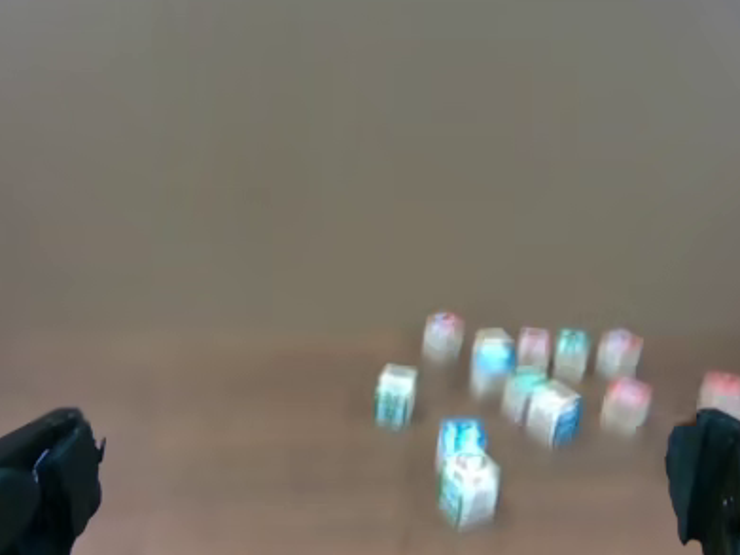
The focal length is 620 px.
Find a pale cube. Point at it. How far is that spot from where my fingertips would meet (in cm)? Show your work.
Where the fingertips would meet: at (387, 440), depth: about 9.5 cm
Pale cube: at (466, 495), depth: about 41.2 cm
Ahead = object depth - fingertip depth = 41.2 - 9.5 = 31.7 cm
Right of the fingertips: about 5.0 cm
Down from the fingertips: about 14.9 cm
Straight-line distance = sqrt(ahead^2 + right^2 + down^2) = sqrt(31.7^2 + 5.0^2 + 14.9^2) = 35.4 cm
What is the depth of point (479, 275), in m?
0.67
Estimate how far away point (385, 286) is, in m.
0.66
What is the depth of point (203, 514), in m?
0.41
